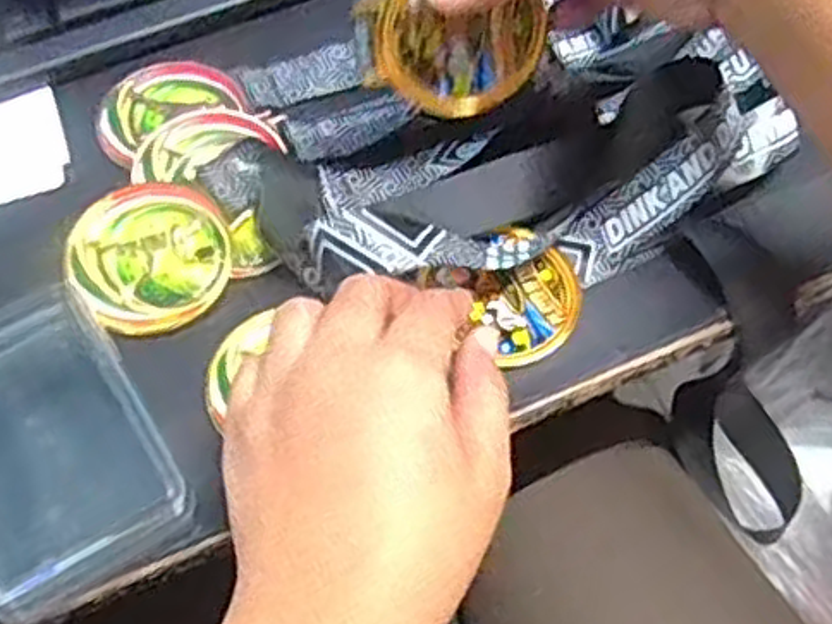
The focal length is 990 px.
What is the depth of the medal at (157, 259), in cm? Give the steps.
Edge pixels: (62, 259), (232, 259)
True size ≈ 6.6 cm
Size in the image = 232 - 62 = 170 px
Distance from the camera = focal length * true size / size in the image = 990 * 6.6 / 170 = 38.4 cm
